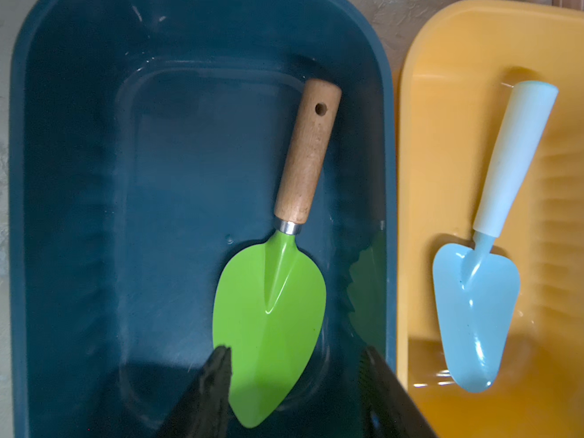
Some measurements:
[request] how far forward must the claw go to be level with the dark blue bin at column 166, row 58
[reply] 13.1 cm
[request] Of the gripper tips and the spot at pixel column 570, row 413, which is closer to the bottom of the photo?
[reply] the spot at pixel column 570, row 413
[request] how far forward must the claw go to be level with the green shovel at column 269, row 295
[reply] 8.0 cm
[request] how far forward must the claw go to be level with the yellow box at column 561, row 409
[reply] 5.1 cm
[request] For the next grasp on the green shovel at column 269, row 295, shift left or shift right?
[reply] left
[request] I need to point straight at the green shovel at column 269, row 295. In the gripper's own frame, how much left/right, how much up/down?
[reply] left 2.0 cm and down 5.2 cm
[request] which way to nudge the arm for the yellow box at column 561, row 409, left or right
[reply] right
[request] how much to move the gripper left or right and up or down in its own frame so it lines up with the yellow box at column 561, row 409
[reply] right 17.0 cm and down 11.8 cm
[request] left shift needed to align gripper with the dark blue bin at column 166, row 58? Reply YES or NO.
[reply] YES
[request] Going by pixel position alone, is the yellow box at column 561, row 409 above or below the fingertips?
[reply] below
